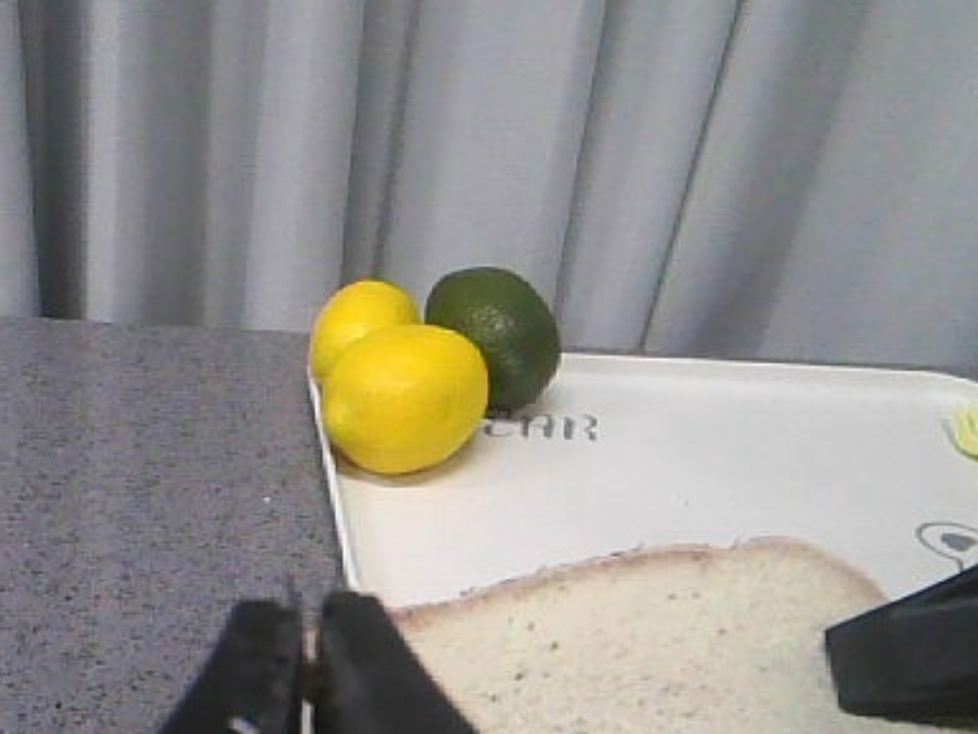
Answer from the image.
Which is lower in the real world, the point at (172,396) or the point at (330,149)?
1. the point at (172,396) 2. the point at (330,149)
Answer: 1
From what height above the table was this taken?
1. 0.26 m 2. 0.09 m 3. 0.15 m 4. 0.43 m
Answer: 1
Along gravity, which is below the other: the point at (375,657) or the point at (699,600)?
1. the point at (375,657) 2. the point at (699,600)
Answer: 2
